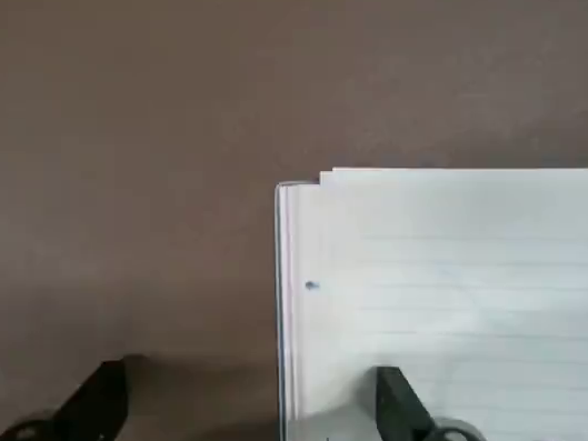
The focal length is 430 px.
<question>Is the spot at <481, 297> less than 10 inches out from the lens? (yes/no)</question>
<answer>Yes.</answer>
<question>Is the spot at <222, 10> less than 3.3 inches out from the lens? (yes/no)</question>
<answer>No.</answer>
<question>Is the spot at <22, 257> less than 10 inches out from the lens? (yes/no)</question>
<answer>Yes.</answer>
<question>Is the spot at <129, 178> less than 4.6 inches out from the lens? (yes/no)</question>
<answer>No.</answer>
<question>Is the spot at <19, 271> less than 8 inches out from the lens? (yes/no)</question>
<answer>Yes.</answer>
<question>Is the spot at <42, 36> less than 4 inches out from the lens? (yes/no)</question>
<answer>No.</answer>
